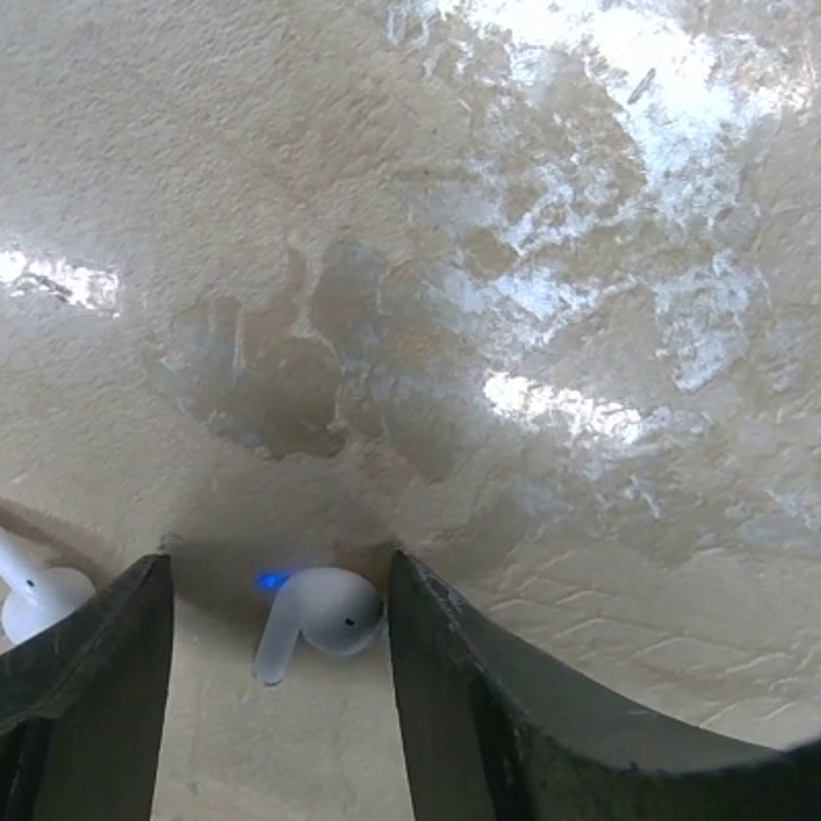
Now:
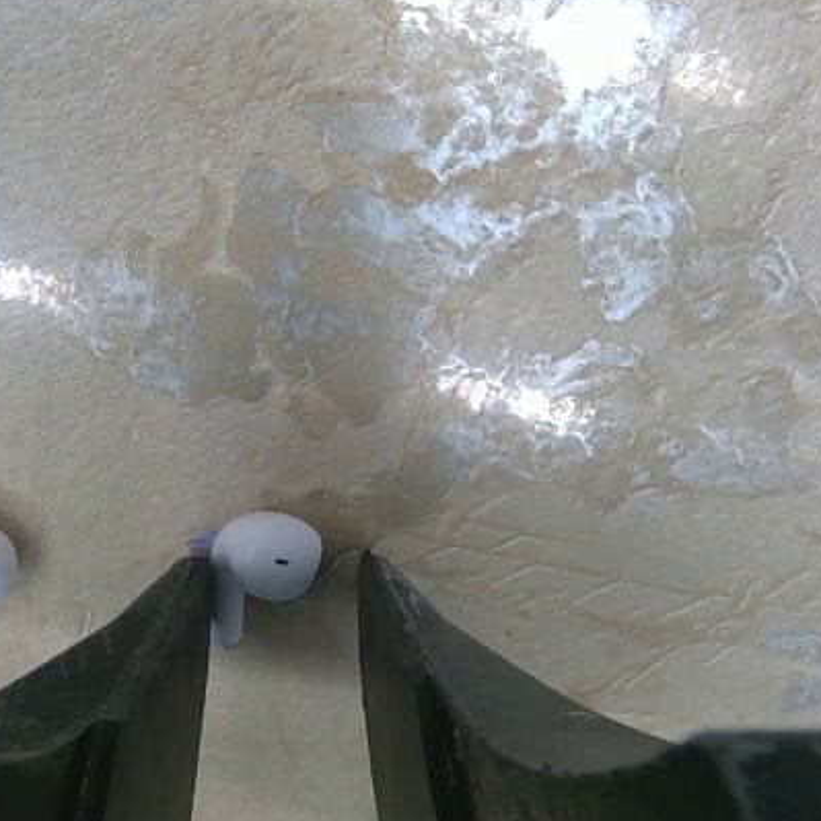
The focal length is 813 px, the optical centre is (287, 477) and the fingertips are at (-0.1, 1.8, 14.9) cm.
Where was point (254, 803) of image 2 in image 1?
out of view
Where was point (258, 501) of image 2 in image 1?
[329, 551]
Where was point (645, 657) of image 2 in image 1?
[703, 709]
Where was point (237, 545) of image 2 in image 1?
[302, 597]
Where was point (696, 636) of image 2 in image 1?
[755, 691]
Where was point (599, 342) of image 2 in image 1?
[670, 409]
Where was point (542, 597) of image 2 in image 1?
[602, 649]
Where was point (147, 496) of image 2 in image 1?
[221, 544]
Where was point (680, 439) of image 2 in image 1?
[747, 502]
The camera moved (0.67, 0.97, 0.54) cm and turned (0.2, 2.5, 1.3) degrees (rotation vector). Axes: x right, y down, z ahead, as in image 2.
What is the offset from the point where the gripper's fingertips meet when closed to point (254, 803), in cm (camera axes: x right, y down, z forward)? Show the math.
Same point in image 1: out of view, so can't triangulate
Depth ≈ 17.8 cm
Right of the camera = (x − centre x) × depth ÷ focal length = (254 − 287) × 17.8 ÷ 813 = -0.7 cm
Down from the camera = (y − centre y) × depth ÷ focal length = (803 − 477) × 17.8 ÷ 813 = 7.1 cm
From the fingertips = (right, down, depth) − fingertips = (-0.7, 7.1, 17.8) − (-0.1, 1.8, 14.9) = (-0.6, 5.3, 2.9) cm
Would the fingertips close on that exact spot? no
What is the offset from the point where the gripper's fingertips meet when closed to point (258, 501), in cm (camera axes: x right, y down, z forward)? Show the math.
Same point in image 1: (329, 551)
Lens distortion: small
With the camera's turn undone = (329, 551) rotated by (-0.2, -2.5, -1.3) degrees = (295, 553)
Shift in y = 553 − 501 = 52 px
Pixels from centre = 553 − 477 = 76 px
Depth = (focal length × move down − pixels from centre × move ahead) ÷ shift = (813 × 0.97 − 76 × 0.54) ÷ 52 = (788.61 − 41.04) ÷ 52 = 747.57 ÷ 52 = 14.4 cm
Right of the camera = (x − centre x) × depth ÷ focal length = (258 − 287) × 14.4 ÷ 813 = -0.5 cm
Down from the camera = (y − centre y) × depth ÷ focal length = (501 − 477) × 14.4 ÷ 813 = 0.4 cm
From the fingertips = (right, down, depth) − fingertips = (-0.5, 0.4, 14.4) − (-0.1, 1.8, 14.9) = (-0.4, -1.4, -0.5) cm
Would the fingertips close on that exact spot? maybe
